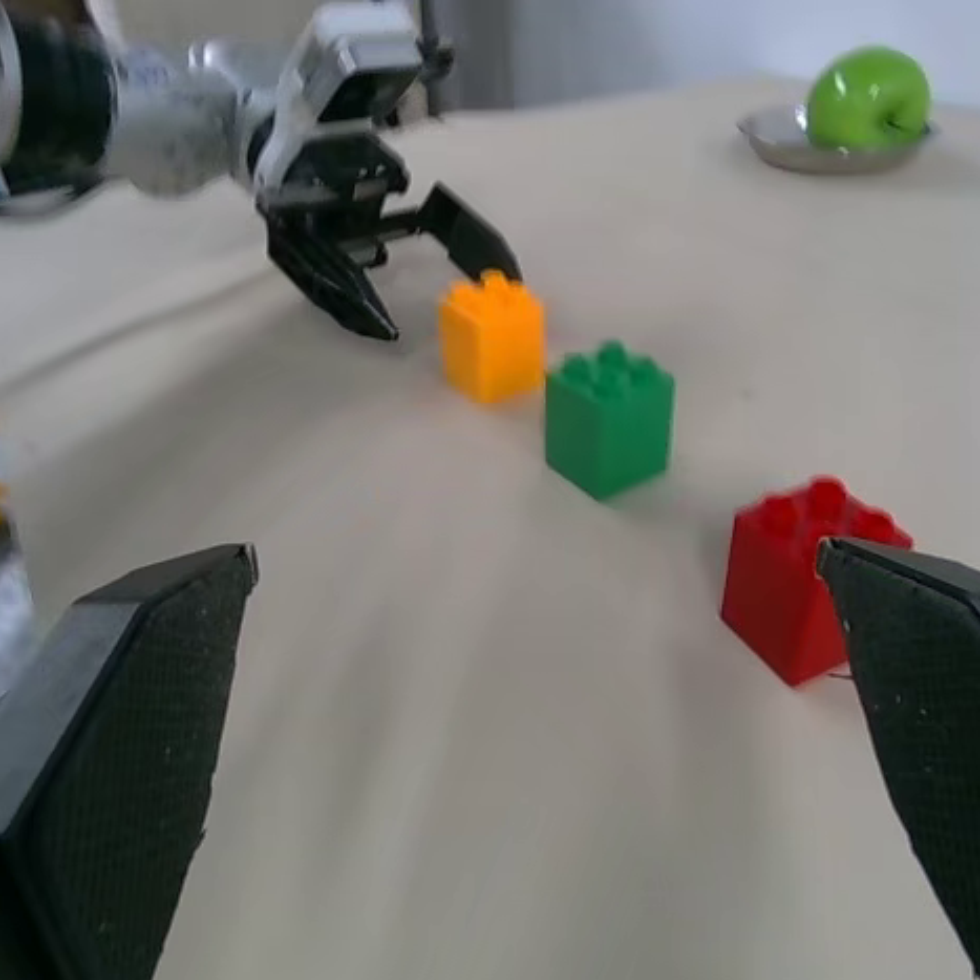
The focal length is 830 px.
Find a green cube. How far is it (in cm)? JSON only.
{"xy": [609, 397], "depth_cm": 26.2}
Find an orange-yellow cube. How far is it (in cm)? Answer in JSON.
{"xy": [494, 345], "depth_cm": 32.1}
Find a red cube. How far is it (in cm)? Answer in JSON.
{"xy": [777, 603], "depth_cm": 20.3}
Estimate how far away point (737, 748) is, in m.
0.197
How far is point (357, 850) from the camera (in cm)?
18.2
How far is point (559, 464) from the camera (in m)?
0.291
